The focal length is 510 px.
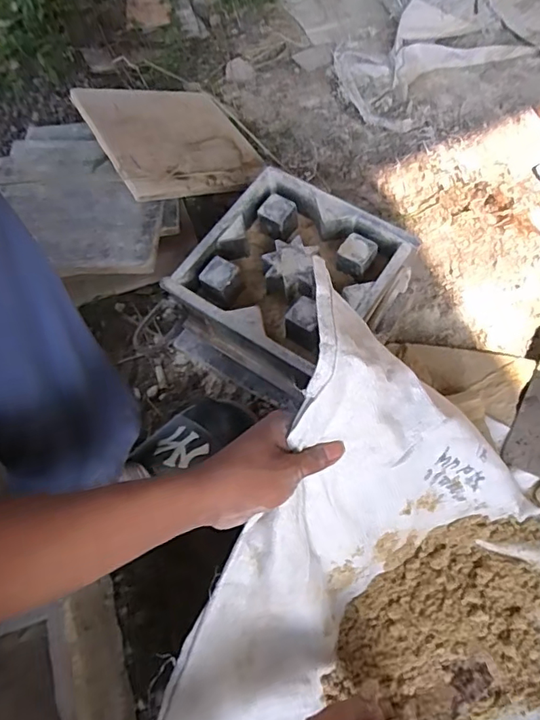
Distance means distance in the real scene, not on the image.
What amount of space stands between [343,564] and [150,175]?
55.6 cm

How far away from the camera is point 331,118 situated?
89.5 cm

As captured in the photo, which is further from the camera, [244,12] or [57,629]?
[244,12]

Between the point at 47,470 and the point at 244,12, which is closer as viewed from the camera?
the point at 47,470

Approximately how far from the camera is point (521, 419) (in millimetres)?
638

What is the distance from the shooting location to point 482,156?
827 mm

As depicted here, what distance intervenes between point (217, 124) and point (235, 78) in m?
0.150

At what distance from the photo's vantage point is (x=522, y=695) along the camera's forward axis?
55.5cm

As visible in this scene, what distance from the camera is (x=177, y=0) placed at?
0.968m

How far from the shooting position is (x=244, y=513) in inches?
15.92

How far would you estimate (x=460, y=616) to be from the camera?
0.562 meters

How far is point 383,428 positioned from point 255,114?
70.7 centimetres

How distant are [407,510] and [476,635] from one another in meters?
0.173

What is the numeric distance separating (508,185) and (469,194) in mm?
61

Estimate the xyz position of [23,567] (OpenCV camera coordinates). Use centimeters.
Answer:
(-16.1, 13.3, 35.8)

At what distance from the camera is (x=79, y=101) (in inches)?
29.18

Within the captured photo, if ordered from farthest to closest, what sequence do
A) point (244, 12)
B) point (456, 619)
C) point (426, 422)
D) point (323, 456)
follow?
point (244, 12) > point (456, 619) > point (426, 422) > point (323, 456)

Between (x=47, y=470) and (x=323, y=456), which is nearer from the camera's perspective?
(x=323, y=456)

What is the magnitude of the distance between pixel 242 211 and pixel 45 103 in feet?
1.794

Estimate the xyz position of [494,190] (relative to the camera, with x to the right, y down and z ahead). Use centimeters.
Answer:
(35.8, -27.3, 77.2)

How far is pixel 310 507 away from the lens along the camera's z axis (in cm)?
47.2

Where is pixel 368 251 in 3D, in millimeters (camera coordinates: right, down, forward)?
(125, -140, 624)

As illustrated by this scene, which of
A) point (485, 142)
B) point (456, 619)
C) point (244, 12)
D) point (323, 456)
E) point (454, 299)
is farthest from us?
point (244, 12)
